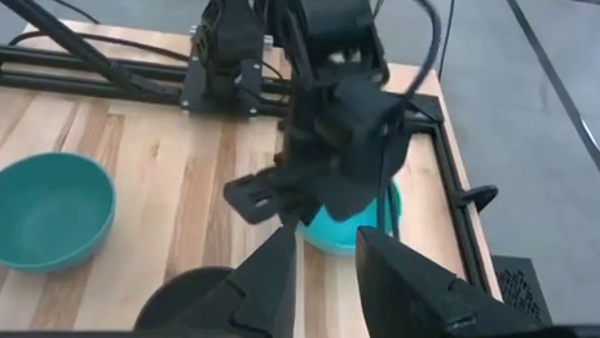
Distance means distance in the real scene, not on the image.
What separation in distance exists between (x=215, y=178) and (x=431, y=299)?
55.6 centimetres

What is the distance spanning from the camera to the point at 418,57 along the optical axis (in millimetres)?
2409

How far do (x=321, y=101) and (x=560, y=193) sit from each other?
6.638 feet

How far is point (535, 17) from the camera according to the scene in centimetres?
296.7

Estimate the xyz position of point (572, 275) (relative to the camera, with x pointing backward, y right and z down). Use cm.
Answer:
(-171.6, 109.5, 42.8)

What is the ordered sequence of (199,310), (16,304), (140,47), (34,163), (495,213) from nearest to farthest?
(199,310), (16,304), (34,163), (140,47), (495,213)

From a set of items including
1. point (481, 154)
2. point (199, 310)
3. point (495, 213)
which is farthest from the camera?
point (481, 154)

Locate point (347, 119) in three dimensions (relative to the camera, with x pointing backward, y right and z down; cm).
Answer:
(-33.9, 3.7, -3.9)

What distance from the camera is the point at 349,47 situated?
1.143 ft

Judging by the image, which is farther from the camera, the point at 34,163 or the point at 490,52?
the point at 490,52

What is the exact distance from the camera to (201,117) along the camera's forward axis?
0.670 m

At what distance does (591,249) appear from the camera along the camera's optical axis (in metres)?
1.815

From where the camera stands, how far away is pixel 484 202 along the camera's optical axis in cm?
67.1

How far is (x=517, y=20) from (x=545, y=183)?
1.440 metres

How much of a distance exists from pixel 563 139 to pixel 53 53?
2.364 meters

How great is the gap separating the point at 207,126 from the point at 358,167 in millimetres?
374

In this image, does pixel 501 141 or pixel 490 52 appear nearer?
pixel 501 141

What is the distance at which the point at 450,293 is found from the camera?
2.76 inches

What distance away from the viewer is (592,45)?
2.876m

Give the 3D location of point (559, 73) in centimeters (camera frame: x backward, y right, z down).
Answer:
(-259.2, 157.4, -58.3)

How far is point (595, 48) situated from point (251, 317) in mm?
3524

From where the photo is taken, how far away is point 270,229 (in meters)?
0.574

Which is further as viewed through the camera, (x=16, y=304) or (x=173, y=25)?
(x=173, y=25)
